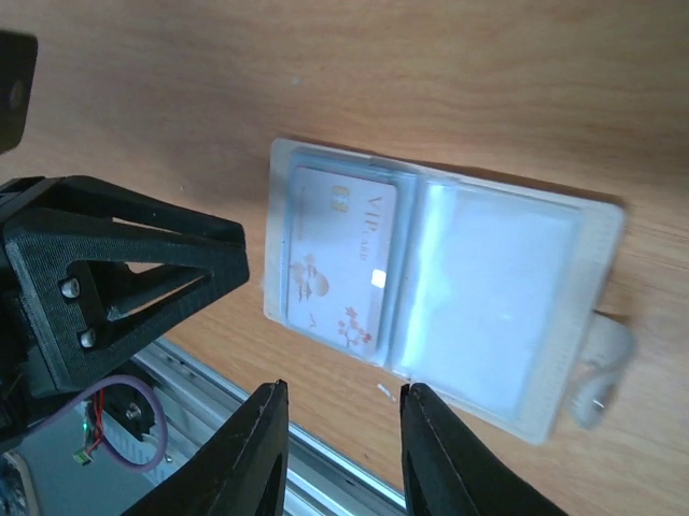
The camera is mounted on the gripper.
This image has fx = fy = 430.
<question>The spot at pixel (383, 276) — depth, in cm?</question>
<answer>The spot at pixel (383, 276) sits about 19.2 cm away.</answer>
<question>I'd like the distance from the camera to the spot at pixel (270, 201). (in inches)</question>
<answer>9.0 in or so.</answer>
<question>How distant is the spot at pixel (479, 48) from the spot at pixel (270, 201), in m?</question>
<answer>That's roughly 0.124 m.</answer>
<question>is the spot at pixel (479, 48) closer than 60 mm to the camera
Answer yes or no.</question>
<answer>no</answer>
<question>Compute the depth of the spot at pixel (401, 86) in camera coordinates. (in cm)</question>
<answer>17.7 cm from the camera.</answer>
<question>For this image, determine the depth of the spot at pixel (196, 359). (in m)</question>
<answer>Around 0.315 m.</answer>
